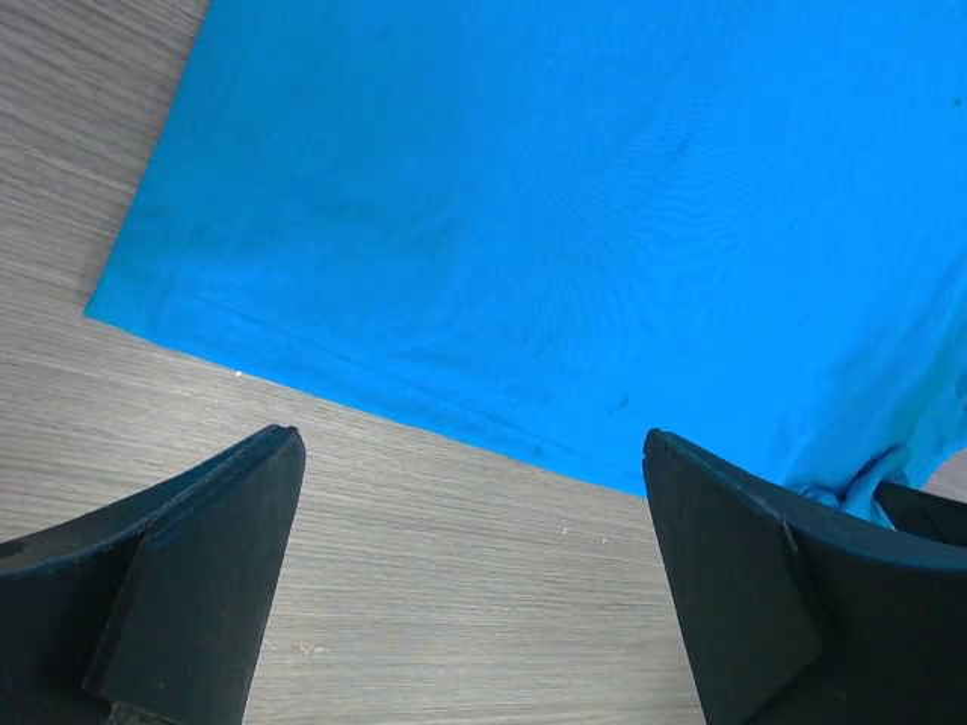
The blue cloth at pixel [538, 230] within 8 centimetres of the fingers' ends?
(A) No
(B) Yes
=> (A)
